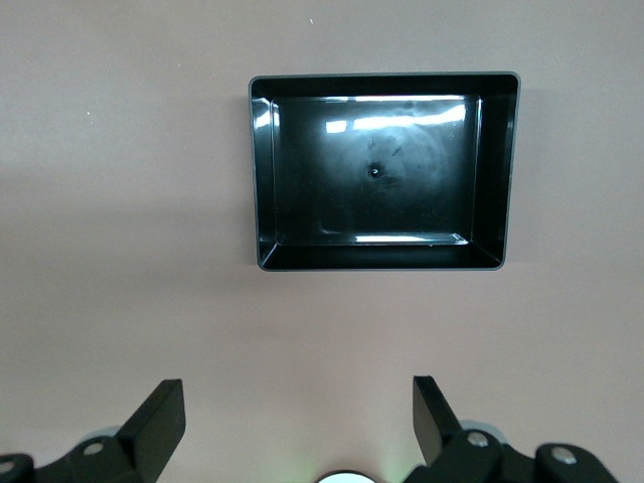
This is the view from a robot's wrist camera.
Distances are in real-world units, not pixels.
Straight-line distance, the point at 515,124 to the point at 141,111?
Answer:
About 51.8 centimetres.
Where along the depth axis is the point at 321,441, counting from the camera?
Answer:
About 69.1 centimetres.
distance from camera to the point at 475,166?
Answer:
About 57.5 centimetres.
dist the point at 321,441 to the point at 226,336?
Answer:
About 25.5 centimetres.
The point at 515,124 and the point at 141,111: how much farther off is the second one?
Answer:
About 9.7 centimetres.
i need the depth for the point at 226,336
Answer:
About 65.1 centimetres.
